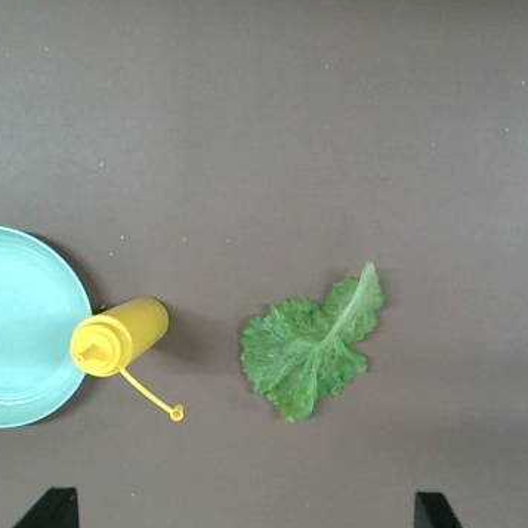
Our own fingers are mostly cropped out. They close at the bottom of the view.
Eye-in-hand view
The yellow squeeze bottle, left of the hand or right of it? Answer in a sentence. To bring the tool in line with the yellow squeeze bottle, nudge it left.
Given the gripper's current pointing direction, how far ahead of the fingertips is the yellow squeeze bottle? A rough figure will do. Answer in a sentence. Along the tool axis, the yellow squeeze bottle sits beyond the tool tip by 26cm.
